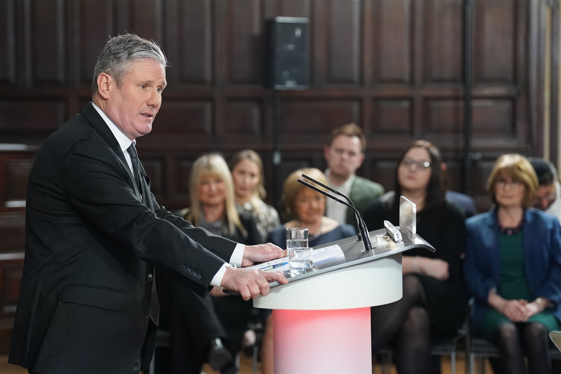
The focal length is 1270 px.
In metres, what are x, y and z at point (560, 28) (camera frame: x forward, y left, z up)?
(11.17, -2.47, 1.40)

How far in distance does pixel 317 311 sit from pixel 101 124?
852 mm

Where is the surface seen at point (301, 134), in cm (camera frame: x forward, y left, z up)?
(1159, -19, 48)

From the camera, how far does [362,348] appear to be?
3871 millimetres

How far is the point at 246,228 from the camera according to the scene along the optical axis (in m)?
7.69

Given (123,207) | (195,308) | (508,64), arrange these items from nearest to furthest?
(123,207)
(195,308)
(508,64)

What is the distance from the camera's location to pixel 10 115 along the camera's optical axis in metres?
11.5

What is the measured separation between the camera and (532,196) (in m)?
7.04

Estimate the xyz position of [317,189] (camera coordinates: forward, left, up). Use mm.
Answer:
(3543, -105, -8)

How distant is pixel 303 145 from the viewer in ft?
37.5

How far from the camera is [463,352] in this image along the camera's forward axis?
6.83 m

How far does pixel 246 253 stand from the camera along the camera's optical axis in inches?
164

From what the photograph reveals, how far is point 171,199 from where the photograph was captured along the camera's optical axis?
1145 centimetres

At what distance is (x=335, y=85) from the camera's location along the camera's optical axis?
11.5 metres

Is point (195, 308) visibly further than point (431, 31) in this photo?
No

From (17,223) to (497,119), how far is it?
4.47 m

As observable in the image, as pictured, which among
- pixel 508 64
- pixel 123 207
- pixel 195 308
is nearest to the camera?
pixel 123 207

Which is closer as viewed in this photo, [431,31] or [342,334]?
[342,334]

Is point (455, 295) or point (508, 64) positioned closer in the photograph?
point (455, 295)

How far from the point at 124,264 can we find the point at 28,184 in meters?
0.37

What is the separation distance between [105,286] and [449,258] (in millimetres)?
3710

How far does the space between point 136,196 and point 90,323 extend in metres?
0.37

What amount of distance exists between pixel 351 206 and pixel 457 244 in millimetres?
3354
